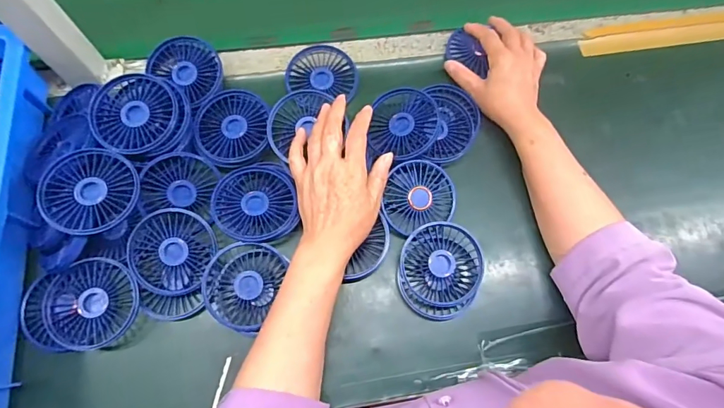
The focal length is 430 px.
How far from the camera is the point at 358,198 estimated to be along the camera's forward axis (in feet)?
1.407

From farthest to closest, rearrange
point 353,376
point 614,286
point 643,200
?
point 643,200 → point 353,376 → point 614,286

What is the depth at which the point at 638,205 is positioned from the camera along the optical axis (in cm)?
51.6

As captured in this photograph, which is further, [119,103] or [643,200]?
[643,200]

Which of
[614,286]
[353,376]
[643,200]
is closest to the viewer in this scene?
[614,286]

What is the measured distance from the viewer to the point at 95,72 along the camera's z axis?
502 millimetres

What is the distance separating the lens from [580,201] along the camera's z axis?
17.97 inches

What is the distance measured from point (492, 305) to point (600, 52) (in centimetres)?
35.6

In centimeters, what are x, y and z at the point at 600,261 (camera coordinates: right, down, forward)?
(23.7, 5.7, 42.2)

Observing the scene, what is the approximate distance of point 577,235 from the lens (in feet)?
1.487

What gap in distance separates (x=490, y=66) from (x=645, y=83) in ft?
0.709

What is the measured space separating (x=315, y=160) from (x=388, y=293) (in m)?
0.164

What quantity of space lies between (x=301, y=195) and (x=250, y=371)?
0.578 ft

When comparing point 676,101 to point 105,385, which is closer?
point 105,385

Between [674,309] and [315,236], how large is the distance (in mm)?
314

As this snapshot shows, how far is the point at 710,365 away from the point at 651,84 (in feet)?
1.328

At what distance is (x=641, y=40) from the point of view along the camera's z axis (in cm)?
54.8

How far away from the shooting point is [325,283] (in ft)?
1.344

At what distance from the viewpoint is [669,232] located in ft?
1.651

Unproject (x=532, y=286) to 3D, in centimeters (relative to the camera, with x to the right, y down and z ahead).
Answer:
(19.0, 9.3, 47.5)

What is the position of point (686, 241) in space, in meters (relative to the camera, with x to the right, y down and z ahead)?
(0.379, 0.043, 0.498)

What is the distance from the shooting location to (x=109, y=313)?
0.436m

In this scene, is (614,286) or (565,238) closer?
(614,286)
